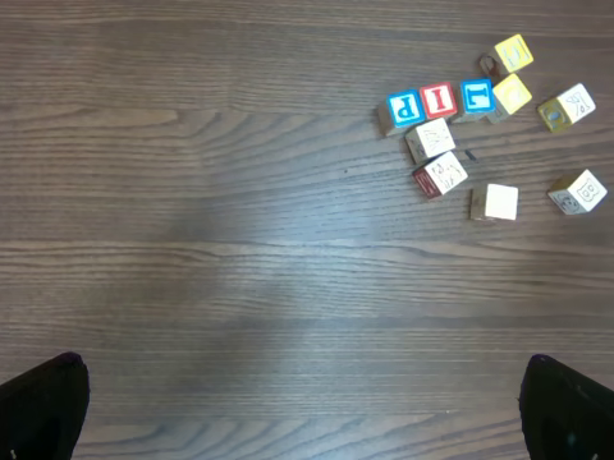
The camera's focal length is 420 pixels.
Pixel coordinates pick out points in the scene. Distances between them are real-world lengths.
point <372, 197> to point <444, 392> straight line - 0.199 metres.
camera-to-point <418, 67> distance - 0.416 metres.
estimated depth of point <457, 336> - 0.402 metres.
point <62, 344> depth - 0.356 metres.
